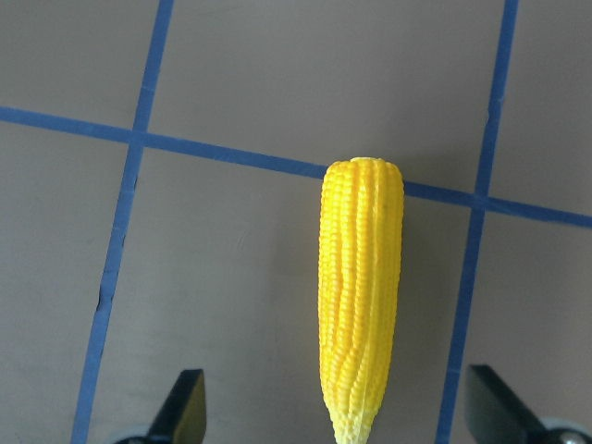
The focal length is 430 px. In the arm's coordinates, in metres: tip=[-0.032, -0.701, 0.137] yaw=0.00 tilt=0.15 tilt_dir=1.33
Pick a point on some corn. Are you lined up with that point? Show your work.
Corn: at (363, 187)
Where the gripper would land: (310, 315)
Offset right in the picture ~ 0.029 m
Offset up in the picture ~ 0.082 m
Picture right, in the arm's axes = (cos(yaw), sin(yaw)) = (cos(0.00), sin(0.00)) = (1.000, 0.000)
Picture up, in the arm's axes = (-sin(yaw), cos(yaw)) = (0.000, 1.000)
Move = offset right * picture right + offset up * picture up = 0.029 * (1.000, 0.000) + 0.082 * (0.000, 1.000) = (0.029, 0.082) m
Target = tip + move = (-0.032, -0.701) + (0.029, 0.082) = (-0.003, -0.619) m
Length of the move = sqrt(0.029**2 + 0.082**2) = 0.087 m
Lined up (within 0.02 m)? 0.087 >= 0.02, so no
